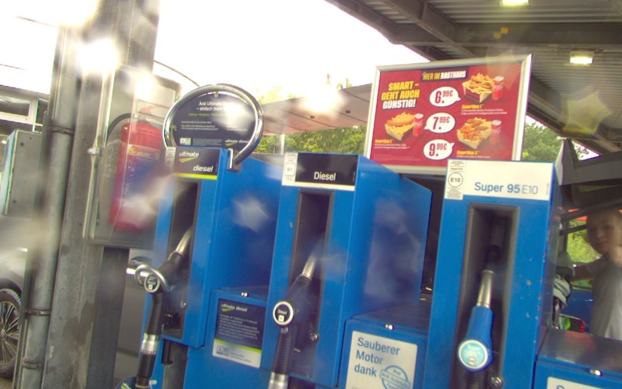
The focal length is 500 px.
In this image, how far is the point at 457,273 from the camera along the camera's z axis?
2267mm

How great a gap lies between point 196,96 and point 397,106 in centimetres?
55

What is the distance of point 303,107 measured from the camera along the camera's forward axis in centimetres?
1393

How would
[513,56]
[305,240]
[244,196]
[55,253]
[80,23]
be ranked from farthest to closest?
[55,253] > [80,23] > [305,240] > [244,196] > [513,56]

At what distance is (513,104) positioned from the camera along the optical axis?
124 cm

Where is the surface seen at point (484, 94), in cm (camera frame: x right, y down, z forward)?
(43, -24, 129)

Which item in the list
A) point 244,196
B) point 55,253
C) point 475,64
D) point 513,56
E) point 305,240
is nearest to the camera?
point 513,56

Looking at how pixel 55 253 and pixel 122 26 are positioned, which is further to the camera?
pixel 55 253

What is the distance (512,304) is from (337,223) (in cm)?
132

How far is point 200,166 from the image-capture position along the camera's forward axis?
54.3 inches

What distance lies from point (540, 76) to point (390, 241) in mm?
527

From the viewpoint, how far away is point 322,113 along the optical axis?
1422cm

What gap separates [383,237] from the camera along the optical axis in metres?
1.32

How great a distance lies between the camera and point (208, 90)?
1485mm

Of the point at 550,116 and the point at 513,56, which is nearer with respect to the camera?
the point at 513,56

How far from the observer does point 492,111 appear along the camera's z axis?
1.39m

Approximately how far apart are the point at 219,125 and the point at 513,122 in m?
0.76

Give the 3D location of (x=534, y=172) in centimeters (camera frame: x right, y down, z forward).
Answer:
(48, -4, 110)

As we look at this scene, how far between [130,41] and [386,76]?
1.17 m

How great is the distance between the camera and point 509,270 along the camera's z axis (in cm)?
197

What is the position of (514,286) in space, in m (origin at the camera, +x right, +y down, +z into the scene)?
(0.88, 0.38, 2.21)

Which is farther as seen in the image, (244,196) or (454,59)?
(244,196)

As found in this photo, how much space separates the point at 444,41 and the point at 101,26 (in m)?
1.36
